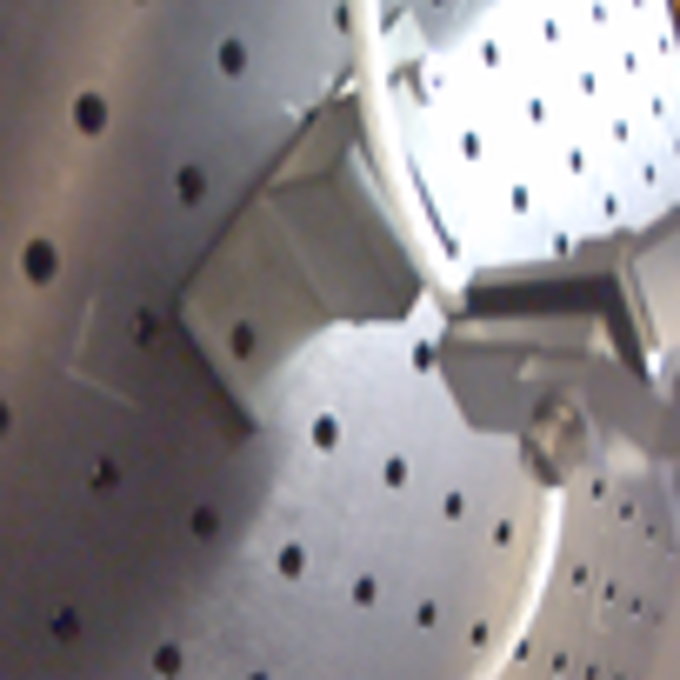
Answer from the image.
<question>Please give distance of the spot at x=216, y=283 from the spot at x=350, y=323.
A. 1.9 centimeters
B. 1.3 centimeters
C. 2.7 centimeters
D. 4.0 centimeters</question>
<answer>D. 4.0 centimeters</answer>
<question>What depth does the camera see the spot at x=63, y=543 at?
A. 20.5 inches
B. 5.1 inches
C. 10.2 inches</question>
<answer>B. 5.1 inches</answer>
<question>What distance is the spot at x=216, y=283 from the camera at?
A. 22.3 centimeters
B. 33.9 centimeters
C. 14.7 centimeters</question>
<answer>C. 14.7 centimeters</answer>
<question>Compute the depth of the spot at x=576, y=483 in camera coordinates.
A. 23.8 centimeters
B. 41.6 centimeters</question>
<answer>A. 23.8 centimeters</answer>
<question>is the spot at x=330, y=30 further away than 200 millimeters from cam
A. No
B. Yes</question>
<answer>A. No</answer>
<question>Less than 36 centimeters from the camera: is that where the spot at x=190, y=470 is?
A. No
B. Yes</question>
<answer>B. Yes</answer>
